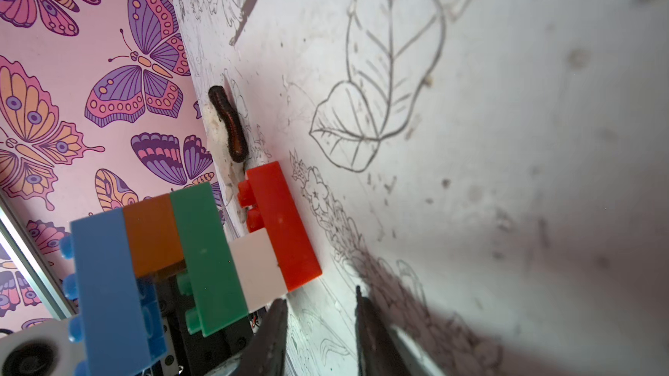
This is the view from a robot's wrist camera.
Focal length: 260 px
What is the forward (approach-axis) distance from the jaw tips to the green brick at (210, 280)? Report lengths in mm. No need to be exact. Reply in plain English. 17 mm or so.
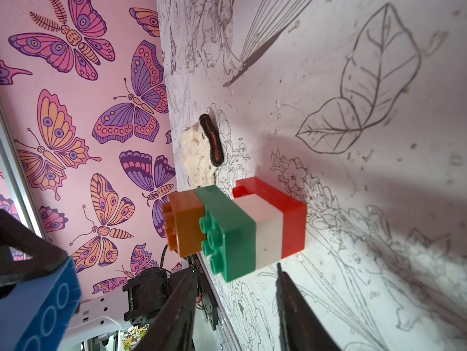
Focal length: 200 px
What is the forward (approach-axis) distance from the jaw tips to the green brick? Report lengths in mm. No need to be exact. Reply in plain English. 21 mm or so.
